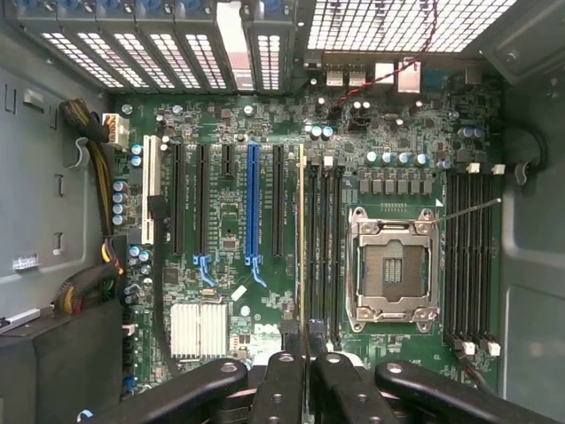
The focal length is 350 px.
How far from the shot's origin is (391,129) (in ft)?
0.955

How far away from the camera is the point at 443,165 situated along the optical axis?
0.285m

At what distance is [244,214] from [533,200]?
0.735 feet

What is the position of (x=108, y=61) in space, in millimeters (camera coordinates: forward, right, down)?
(229, -115, -99)

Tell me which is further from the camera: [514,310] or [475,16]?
[514,310]

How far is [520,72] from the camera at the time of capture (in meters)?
0.230

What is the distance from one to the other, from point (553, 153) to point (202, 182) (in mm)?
257

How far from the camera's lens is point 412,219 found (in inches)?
11.33

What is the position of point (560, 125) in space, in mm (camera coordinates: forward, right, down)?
(237, 189, -59)

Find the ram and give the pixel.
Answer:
(302, 248)

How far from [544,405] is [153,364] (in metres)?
0.297

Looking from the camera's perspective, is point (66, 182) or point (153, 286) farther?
point (153, 286)

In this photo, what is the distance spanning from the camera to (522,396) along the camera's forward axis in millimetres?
267

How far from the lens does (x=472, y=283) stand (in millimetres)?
286

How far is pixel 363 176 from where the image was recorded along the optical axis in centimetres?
29.0

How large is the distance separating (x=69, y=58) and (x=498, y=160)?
331mm

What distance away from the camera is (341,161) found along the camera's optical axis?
0.882ft

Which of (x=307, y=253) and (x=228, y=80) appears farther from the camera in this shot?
(x=307, y=253)
